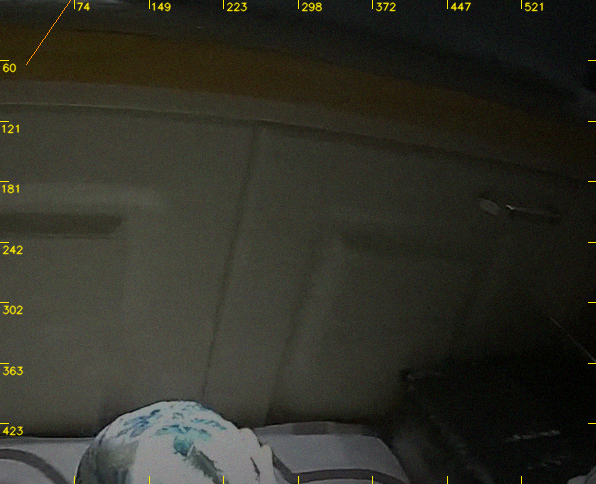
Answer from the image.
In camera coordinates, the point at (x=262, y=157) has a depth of 50.9 centimetres.
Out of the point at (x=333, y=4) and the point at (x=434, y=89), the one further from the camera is the point at (x=434, y=89).
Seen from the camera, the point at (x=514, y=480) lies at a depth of 52.2 centimetres.
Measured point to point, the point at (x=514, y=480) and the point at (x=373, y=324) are 19.6 centimetres apart.
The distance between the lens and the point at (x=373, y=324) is 63.1 centimetres.
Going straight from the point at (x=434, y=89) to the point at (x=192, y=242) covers 22.2 centimetres.
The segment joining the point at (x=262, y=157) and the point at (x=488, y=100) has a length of 18.9 centimetres.
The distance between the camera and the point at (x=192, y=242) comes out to 52.0 centimetres.
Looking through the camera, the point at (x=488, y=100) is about 52.5 centimetres away.
